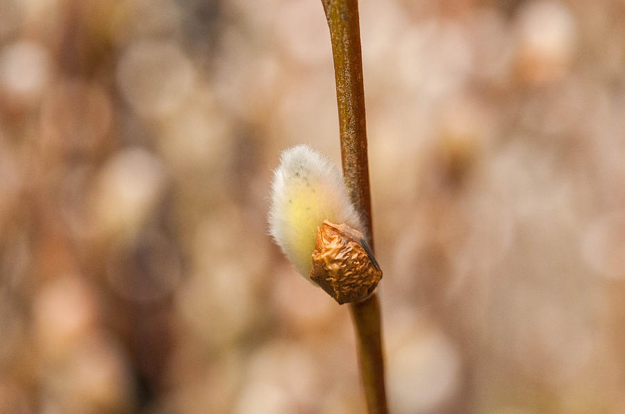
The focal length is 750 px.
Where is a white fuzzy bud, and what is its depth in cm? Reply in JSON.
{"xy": [306, 203], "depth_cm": 6.6}
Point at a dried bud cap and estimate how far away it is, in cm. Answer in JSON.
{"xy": [344, 263], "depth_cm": 6.3}
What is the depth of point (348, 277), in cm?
6.3
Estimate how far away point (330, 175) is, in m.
0.065
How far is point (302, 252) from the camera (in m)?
0.067
